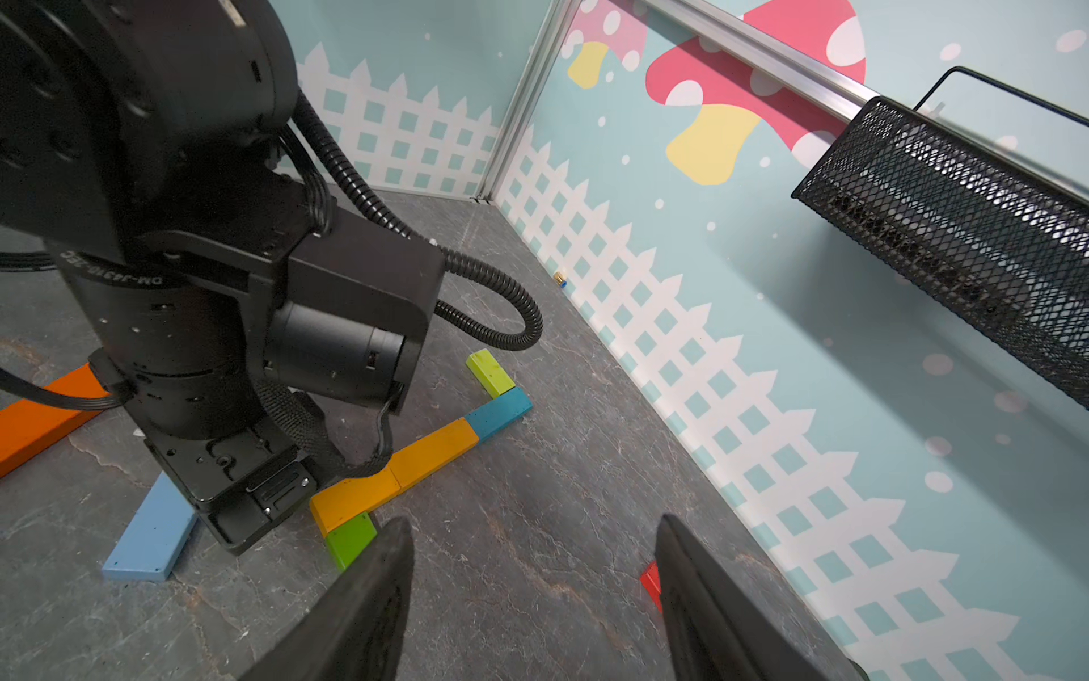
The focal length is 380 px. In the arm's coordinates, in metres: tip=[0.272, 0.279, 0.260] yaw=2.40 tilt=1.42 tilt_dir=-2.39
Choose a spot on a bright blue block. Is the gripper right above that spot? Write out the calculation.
Bright blue block: pixel (142, 559)
Spot straight below the gripper: below the image
Gap right in the image ≈ -0.143 m
Gap up in the image ≈ 0.056 m
Image right, in the arm's axes = (cos(yaw), sin(yaw)) = (cos(2.40), sin(2.40)) = (-0.737, 0.675)
Image up, in the arm's axes = (-sin(yaw), cos(yaw)) = (-0.675, -0.737)
Move = gap right · image right + gap up · image up = -0.143 · (-0.737, 0.675) + 0.056 · (-0.675, -0.737) = (0.068, -0.138) m
Target = tip + move = (0.272, 0.279) + (0.068, -0.138) = (0.340, 0.141) m
Length of the move = √(0.068² + (-0.138)²) = 0.154 m
Lined up (within 0.02 m)? 0.154 ≥ 0.02, so no
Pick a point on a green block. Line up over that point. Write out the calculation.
Green block: pixel (482, 362)
Spot straight below the gripper: below the image
Gap right in the image ≈ 0.036 m
Gap up in the image ≈ 0.306 m
Image right, in the arm's axes = (cos(yaw), sin(yaw)) = (cos(2.40), sin(2.40)) = (-0.737, 0.675)
Image up, in the arm's axes = (-sin(yaw), cos(yaw)) = (-0.675, -0.737)
Move = gap right · image right + gap up · image up = 0.036 · (-0.737, 0.675) + 0.306 · (-0.675, -0.737) = (-0.233, -0.201) m
Target = tip + move = (0.272, 0.279) + (-0.233, -0.201) = (0.039, 0.078) m
Length of the move = √((-0.233)² + (-0.201)²) = 0.308 m
Lined up to begin with (within 0.02 m)? 0.308 ≥ 0.02, so no
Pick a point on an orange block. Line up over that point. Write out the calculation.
Orange block: pixel (451, 441)
Spot straight below the gripper: below the image
Gap right in the image ≈ 0.021 m
Gap up in the image ≈ 0.194 m
Image right, in the arm's axes = (cos(yaw), sin(yaw)) = (cos(2.40), sin(2.40)) = (-0.737, 0.675)
Image up, in the arm's axes = (-sin(yaw), cos(yaw)) = (-0.675, -0.737)
Move = gap right · image right + gap up · image up = 0.021 · (-0.737, 0.675) + 0.194 · (-0.675, -0.737) = (-0.146, -0.129) m
Target = tip + move = (0.272, 0.279) + (-0.146, -0.129) = (0.126, 0.150) m
Length of the move = √((-0.146)² + (-0.129)²) = 0.195 m
Lined up to begin with (within 0.02 m)? 0.195 ≥ 0.02, so no
